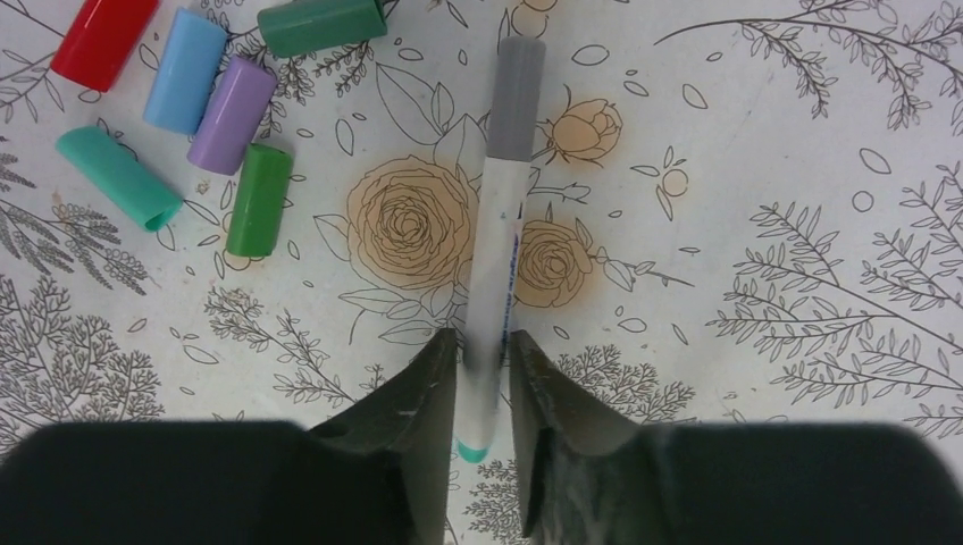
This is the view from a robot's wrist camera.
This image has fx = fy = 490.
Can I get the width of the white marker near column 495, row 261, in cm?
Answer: 1.2 centimetres
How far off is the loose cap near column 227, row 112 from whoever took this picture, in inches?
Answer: 5.0 inches
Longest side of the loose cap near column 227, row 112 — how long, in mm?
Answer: 31 millimetres
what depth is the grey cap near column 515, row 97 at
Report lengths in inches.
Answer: 5.0 inches
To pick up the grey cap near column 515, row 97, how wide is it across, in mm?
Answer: 12 millimetres
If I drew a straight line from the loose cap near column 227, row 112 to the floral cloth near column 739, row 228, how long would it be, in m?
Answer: 0.146 metres
